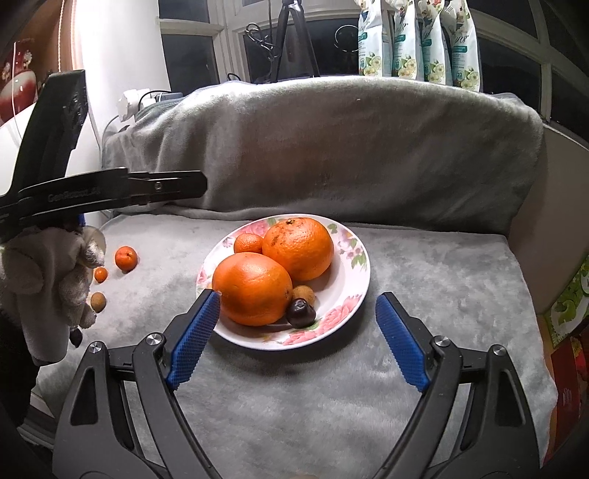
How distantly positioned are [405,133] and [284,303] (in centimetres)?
22.3

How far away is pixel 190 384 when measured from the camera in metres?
0.156

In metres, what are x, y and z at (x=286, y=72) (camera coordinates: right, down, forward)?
(-0.046, -0.790, 0.920)

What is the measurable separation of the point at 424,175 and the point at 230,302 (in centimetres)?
25.7

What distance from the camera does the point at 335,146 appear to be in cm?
26.0

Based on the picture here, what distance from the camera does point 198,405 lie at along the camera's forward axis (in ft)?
0.459

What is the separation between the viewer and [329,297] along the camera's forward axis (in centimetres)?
21.4

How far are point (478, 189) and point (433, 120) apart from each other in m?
0.112

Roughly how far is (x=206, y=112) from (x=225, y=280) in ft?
0.800

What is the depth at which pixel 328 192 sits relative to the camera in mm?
309

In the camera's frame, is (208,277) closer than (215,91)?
Yes

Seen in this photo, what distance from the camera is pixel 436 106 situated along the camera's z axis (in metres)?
0.189

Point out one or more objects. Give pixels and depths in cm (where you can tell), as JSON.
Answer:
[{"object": "brown round fruit", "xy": [98, 301]}, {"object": "large orange", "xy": [252, 289], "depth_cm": 16.8}, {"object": "small tangerine", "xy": [248, 243], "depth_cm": 24.5}]

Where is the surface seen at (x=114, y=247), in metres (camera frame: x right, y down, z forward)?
(-0.369, 0.029, 0.353)

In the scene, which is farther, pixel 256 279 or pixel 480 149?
pixel 480 149

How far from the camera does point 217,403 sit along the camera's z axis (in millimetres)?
142

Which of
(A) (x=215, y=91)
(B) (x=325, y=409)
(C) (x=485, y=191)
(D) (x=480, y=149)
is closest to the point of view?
(B) (x=325, y=409)

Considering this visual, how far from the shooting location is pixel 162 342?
0.221ft
